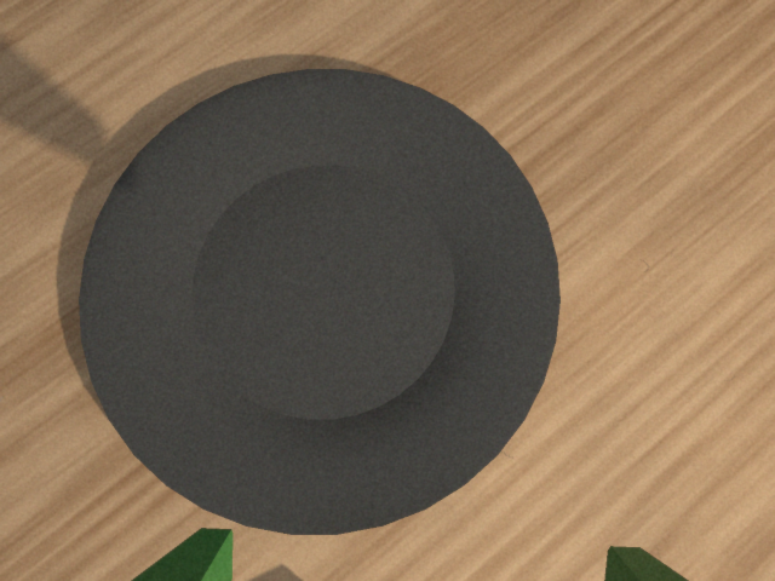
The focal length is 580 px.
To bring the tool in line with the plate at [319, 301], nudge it left.
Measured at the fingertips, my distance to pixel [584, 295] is 7.3 inches.
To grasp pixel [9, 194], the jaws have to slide left.
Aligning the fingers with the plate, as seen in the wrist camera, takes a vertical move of 1.2 inches up.
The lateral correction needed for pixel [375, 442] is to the left.
